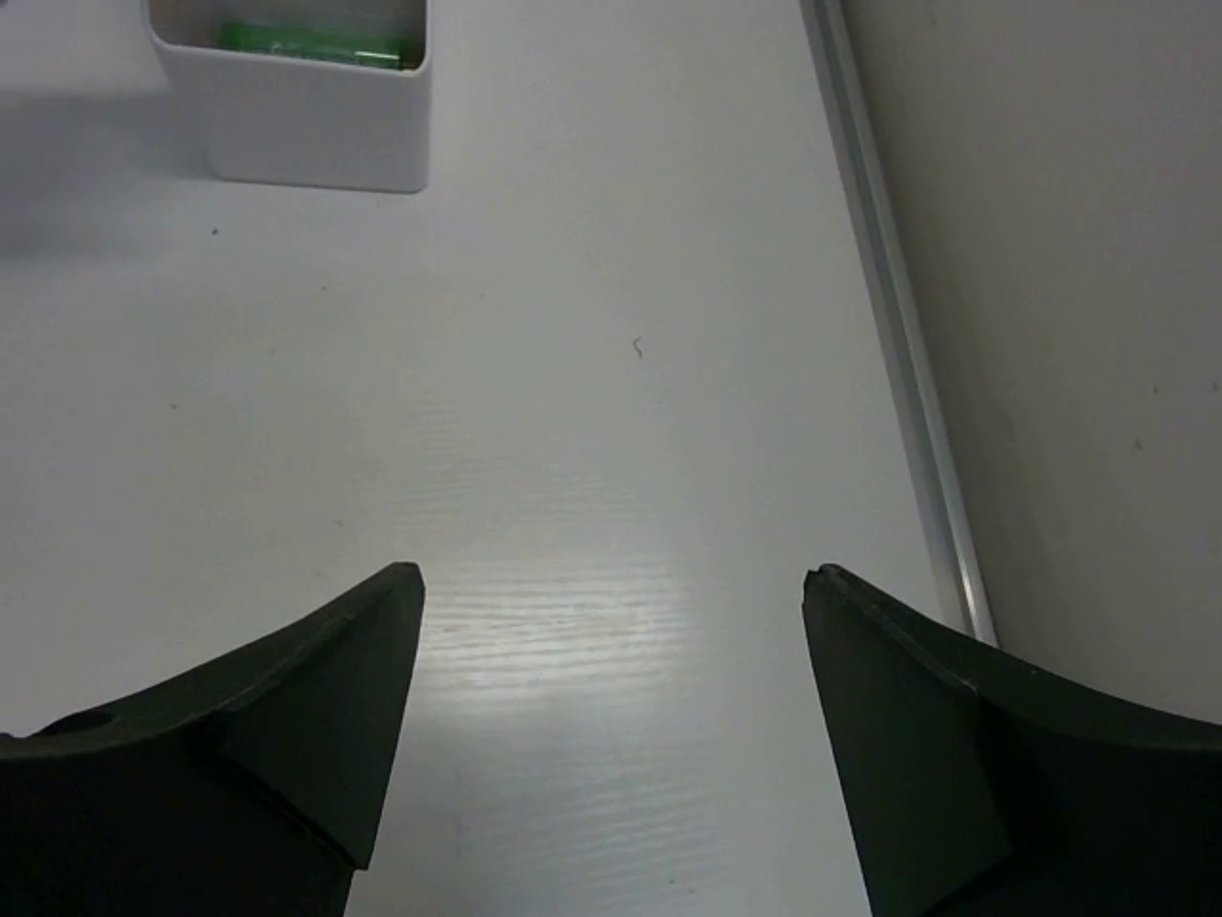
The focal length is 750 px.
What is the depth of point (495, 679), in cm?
28.2
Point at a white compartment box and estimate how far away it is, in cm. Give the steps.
Position in the image: (277, 119)
Opposite edges: (178, 96), (430, 96)
Span in pixels = 430 - 178 = 252 px
True span ~ 9.0 cm
Distance = focal length * true span / span in pixels = 750 * 9.0 / 252 = 26.8 cm
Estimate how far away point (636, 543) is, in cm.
31.1
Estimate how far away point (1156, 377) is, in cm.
29.6
